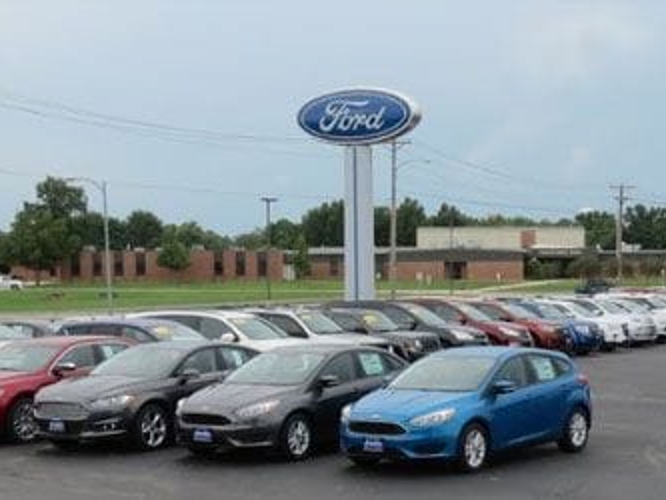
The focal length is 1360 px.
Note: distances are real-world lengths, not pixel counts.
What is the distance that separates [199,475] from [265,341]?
9.77 metres

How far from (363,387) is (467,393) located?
217 centimetres

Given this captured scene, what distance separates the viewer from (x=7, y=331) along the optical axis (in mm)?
25584

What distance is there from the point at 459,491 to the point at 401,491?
552mm

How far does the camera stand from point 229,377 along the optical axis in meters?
16.3

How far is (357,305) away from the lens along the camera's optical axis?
32.3 metres

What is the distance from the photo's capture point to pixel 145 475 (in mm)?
14509

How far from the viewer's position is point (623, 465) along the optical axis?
49.1ft

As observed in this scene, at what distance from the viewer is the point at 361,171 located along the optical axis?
135ft

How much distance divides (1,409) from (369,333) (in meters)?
12.0

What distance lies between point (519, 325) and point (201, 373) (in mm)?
17350

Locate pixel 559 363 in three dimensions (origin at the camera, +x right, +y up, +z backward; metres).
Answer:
(2.62, -1.32, -16.05)

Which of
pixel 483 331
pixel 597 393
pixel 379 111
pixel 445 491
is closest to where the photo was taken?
pixel 445 491

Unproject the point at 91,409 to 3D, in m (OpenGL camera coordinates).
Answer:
(-2.87, -1.89, -15.99)

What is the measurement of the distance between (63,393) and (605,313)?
83.8ft

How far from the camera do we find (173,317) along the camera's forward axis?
83.1ft

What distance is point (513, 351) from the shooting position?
15.4 metres

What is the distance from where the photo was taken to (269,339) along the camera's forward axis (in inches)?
967

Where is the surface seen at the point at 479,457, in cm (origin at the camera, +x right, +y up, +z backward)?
(152, -216, -1431)

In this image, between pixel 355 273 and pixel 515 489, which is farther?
pixel 355 273

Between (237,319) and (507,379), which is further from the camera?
(237,319)

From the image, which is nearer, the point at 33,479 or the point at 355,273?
the point at 33,479

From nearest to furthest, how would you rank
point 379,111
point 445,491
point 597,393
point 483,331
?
point 445,491, point 597,393, point 483,331, point 379,111
